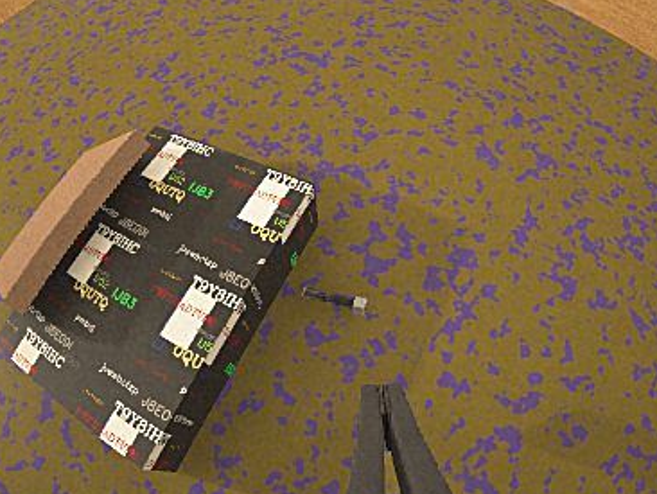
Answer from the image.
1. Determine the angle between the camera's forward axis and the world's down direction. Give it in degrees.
29
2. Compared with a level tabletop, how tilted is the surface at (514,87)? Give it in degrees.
0
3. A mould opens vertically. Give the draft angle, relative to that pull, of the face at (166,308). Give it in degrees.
90
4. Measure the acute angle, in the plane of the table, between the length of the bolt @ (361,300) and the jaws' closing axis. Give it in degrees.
17
